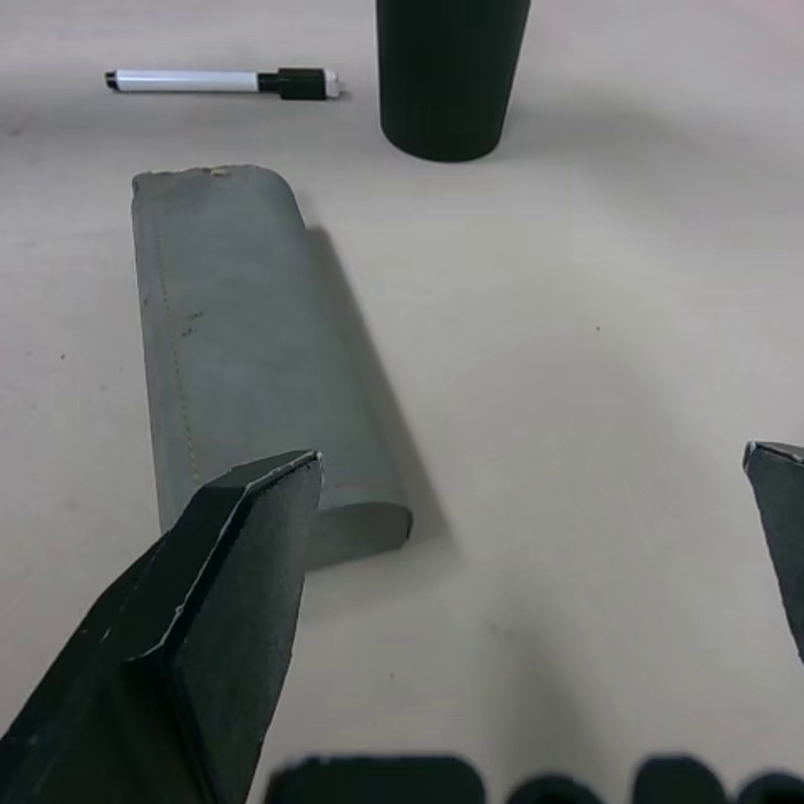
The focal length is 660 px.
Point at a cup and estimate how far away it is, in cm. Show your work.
Position in the image: (451, 76)
Edge pixels: (379, 81), (513, 81)
Apparent size = 513 − 379 = 134 px
True size ≈ 5.8 cm
Depth = focal length × true size ÷ apparent size = 660 × 5.8 ÷ 134 = 28.6 cm
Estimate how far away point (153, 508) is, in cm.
17.8
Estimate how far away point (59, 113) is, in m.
0.296
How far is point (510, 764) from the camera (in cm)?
14.8
